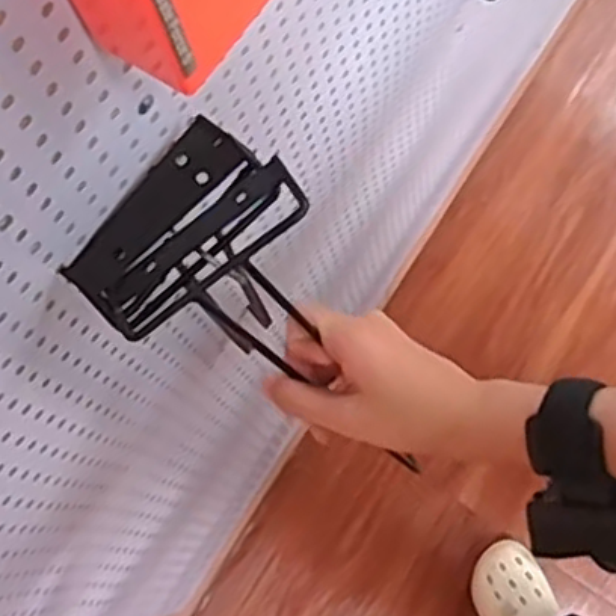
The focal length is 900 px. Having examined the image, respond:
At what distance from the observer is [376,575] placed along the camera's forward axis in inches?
54.78

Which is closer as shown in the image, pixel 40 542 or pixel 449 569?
pixel 40 542

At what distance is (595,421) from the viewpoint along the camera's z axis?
0.41 meters

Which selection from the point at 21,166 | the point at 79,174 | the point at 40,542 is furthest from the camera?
the point at 40,542

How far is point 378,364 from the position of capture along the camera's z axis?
0.44 metres

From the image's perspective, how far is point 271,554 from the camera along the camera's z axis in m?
1.34

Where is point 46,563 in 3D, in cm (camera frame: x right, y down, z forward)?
(-17.5, 16.9, 63.6)

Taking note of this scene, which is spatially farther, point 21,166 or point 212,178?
point 212,178

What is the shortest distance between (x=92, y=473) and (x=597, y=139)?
111.2 centimetres

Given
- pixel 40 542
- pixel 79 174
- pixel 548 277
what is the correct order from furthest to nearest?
pixel 548 277 → pixel 40 542 → pixel 79 174

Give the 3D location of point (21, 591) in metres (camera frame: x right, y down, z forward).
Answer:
(-0.186, 0.182, 0.622)

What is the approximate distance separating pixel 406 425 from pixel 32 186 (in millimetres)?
208

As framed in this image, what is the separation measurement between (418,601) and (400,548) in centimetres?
7.8

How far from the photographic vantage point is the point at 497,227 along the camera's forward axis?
141.1 cm

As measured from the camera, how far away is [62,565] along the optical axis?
67.6cm

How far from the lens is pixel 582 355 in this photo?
1.36 meters

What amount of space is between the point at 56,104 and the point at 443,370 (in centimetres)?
22.6

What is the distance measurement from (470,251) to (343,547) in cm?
48.5

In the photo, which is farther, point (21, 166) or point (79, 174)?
point (79, 174)

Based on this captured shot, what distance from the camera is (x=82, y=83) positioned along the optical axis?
34.9cm

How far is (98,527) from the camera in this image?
0.71 m

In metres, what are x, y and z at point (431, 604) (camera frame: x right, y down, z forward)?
(0.187, 0.440, 1.403)

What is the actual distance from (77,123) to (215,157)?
7.9 cm
